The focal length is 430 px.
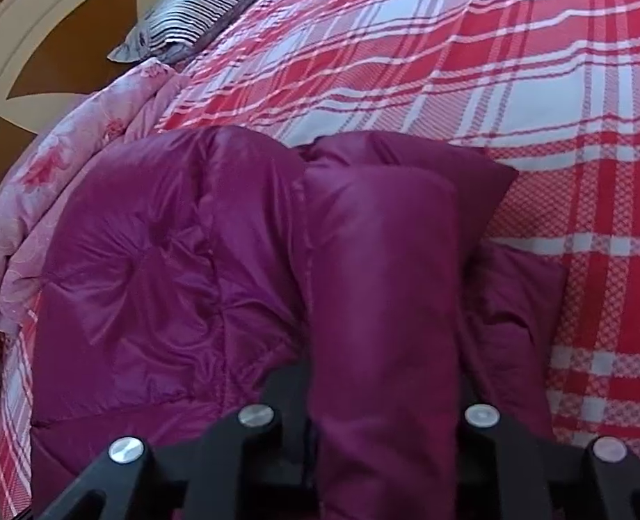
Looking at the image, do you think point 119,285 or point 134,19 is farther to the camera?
point 134,19

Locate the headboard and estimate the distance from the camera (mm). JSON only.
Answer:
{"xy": [27, 68], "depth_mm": 852}

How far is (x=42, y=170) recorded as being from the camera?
0.567 metres

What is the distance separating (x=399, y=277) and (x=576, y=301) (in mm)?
75

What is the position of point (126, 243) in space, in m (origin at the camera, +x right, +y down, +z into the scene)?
(-0.073, -0.005, 0.150)

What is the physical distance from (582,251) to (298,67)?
1.088ft

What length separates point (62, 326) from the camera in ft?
0.474

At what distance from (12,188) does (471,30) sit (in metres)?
0.678

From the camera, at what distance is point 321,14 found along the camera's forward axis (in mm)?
426

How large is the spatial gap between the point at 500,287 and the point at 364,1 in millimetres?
383

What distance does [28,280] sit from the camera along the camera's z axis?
55.2 centimetres

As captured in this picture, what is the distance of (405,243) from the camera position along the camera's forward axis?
0.077 m

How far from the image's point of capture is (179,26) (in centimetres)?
84.6

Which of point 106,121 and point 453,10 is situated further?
point 106,121

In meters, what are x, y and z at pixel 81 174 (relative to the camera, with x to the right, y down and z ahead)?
(-0.395, -0.131, 0.611)

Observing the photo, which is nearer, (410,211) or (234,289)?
(410,211)

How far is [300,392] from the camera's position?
0.268ft

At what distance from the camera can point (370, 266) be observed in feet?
0.250
